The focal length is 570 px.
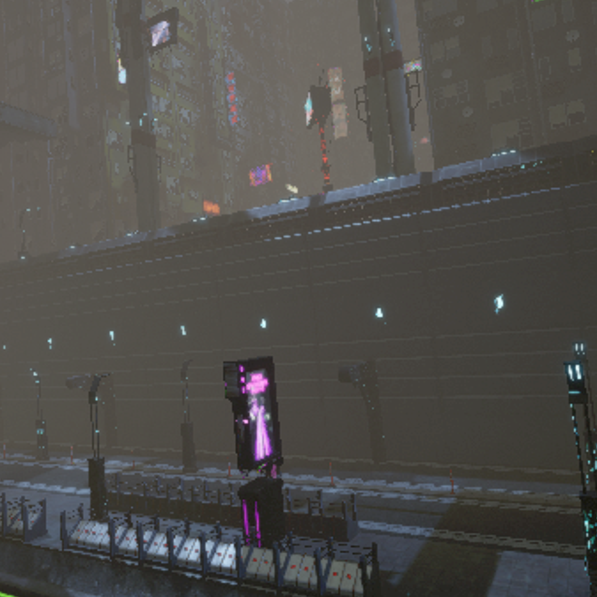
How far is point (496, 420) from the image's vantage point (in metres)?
27.3

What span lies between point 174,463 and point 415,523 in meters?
15.2

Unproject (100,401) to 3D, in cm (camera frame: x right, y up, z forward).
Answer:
(-1308, -669, 3578)

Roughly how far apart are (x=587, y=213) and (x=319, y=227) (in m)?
12.1

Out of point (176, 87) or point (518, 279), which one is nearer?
point (518, 279)

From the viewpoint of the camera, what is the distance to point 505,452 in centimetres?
2712

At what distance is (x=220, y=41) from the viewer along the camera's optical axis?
245ft

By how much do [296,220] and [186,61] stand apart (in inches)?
1759

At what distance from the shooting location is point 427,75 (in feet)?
125

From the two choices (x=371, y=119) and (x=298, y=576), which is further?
(x=371, y=119)

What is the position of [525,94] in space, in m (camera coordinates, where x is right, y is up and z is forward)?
(13.79, 12.78, 37.33)

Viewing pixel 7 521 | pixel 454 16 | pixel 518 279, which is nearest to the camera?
pixel 7 521

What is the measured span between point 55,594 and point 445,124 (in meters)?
33.6

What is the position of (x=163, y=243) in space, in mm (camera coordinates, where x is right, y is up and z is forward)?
(-8820, 3584, 35615)

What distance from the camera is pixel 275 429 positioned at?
18.6 metres

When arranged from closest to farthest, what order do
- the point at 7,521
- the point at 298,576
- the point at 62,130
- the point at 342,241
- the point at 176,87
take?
the point at 298,576 → the point at 7,521 → the point at 342,241 → the point at 62,130 → the point at 176,87

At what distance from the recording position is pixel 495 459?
27.3m

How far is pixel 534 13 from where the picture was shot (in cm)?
3568

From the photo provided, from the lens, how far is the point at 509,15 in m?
37.5

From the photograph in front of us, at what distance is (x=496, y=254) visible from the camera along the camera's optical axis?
2703 centimetres

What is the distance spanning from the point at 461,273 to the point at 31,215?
44990mm

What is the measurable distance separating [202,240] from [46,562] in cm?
2026

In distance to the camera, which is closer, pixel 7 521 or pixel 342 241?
pixel 7 521
